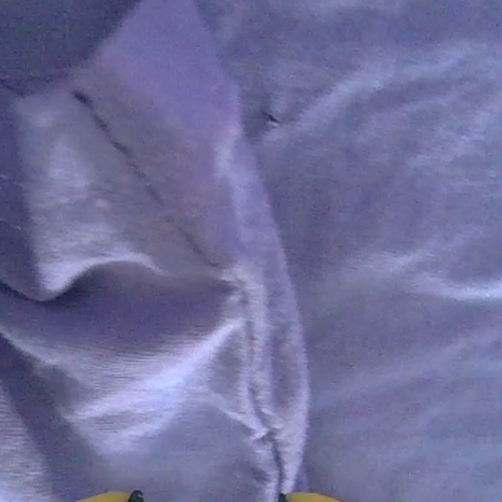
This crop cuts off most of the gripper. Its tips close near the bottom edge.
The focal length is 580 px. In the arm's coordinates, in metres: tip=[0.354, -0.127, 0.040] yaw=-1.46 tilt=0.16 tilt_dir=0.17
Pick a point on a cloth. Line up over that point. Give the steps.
Cloth: pixel (172, 246)
Spot straight below the gripper: (210, 406)
Gap right in the image ≈ -0.007 m
Gap up in the image ≈ 0.034 m
Image right, in the arm's axes = (cos(yaw), sin(yaw)) = (cos(-1.46), sin(-1.46)) = (0.111, -0.994)
Image up, in the arm's axes = (-sin(yaw), cos(yaw)) = (0.994, 0.111)
Move = gap right × image right + gap up × image up = -0.007 × (0.111, -0.994) + 0.034 × (0.994, 0.111) = (0.033, 0.011) m
Target = tip + move = (0.354, -0.127) + (0.033, 0.011) = (0.387, -0.116) m
Length of the move = √(0.033² + 0.011²) = 0.035 m
Lined up before the move (within 0.02 m)? 0.035 ≥ 0.02, so no
